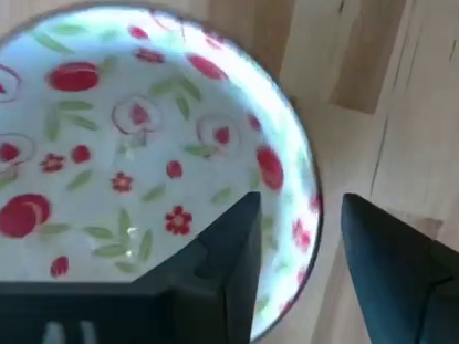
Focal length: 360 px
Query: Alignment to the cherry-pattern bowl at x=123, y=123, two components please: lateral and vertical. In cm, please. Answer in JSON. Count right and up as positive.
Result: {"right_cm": -7.4, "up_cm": 1.4}
